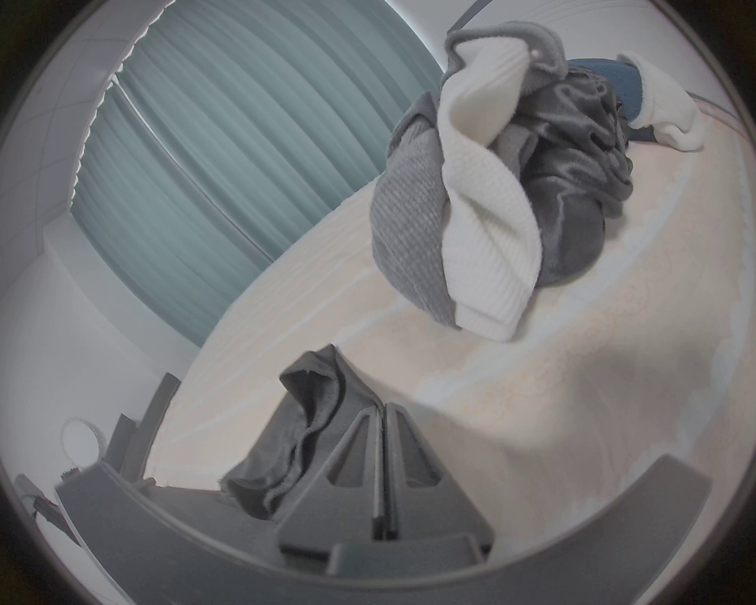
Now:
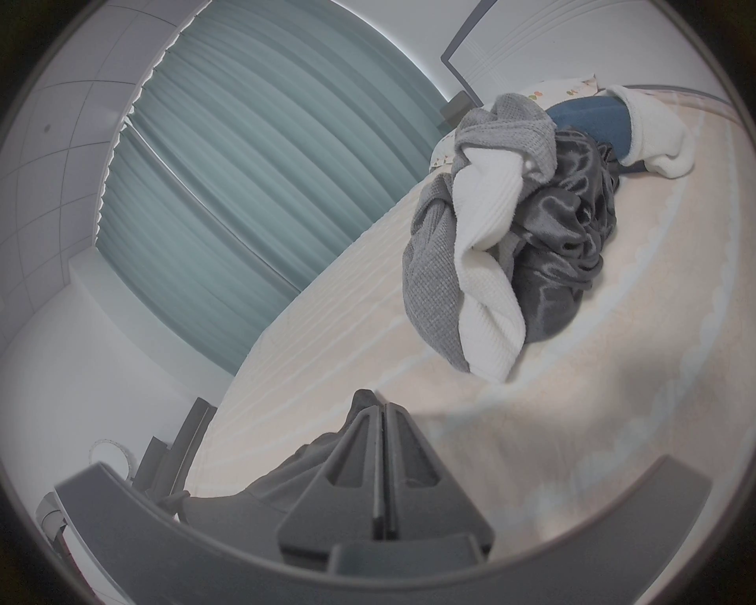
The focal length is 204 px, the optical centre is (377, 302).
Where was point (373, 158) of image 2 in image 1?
[363, 128]
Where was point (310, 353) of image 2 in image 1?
[269, 317]
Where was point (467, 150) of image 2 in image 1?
[459, 47]
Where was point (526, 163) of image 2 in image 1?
[532, 51]
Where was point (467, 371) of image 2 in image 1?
[452, 324]
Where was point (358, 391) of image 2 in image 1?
[307, 354]
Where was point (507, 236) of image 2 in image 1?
[511, 127]
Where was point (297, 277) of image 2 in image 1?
[272, 248]
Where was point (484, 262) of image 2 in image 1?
[481, 144]
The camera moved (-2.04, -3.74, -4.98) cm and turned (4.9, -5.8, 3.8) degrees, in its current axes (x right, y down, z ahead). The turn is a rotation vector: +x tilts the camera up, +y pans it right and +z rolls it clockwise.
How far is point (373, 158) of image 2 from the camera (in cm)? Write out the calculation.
In image 1: (363, 128)
Lens distortion: too large to triangulate
Estimated depth ≈ 114.2 cm
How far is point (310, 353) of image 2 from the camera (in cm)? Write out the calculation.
In image 1: (269, 317)
Lens distortion: too large to triangulate
Estimated depth ≈ 42.6 cm
